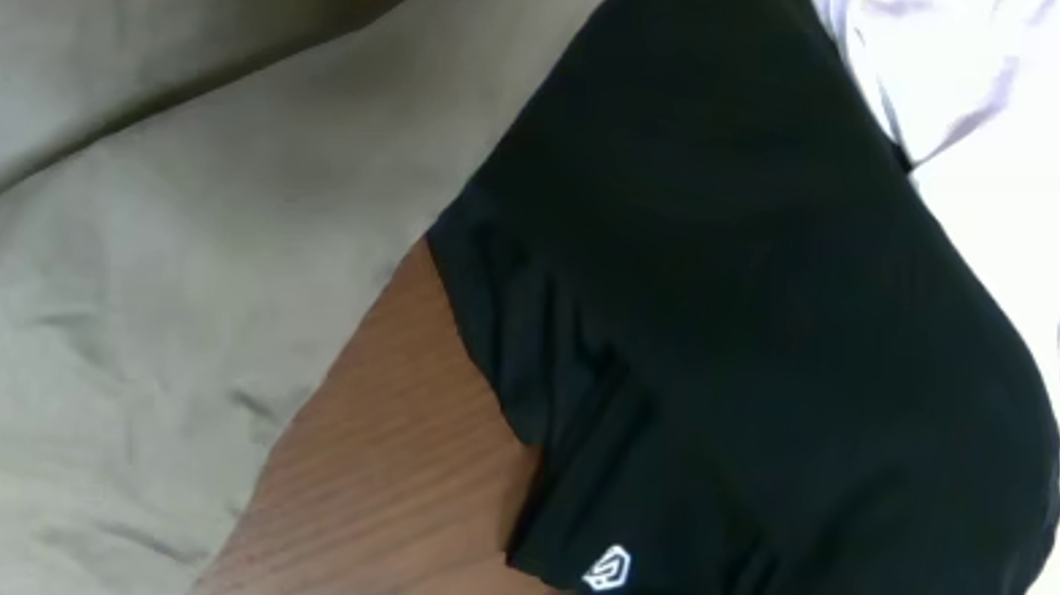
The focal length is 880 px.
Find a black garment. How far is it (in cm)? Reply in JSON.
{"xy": [782, 363], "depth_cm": 25.9}
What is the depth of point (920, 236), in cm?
27.4
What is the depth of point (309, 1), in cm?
29.7
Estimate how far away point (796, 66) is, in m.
0.29
